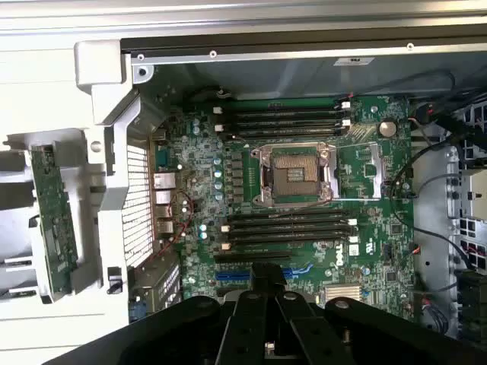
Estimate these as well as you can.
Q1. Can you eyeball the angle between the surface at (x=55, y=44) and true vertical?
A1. 90 deg.

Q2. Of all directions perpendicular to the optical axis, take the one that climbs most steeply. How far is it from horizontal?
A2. 3 deg.

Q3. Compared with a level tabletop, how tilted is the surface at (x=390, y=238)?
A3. 3 deg.

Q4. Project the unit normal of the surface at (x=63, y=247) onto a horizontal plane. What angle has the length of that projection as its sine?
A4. 81 deg.

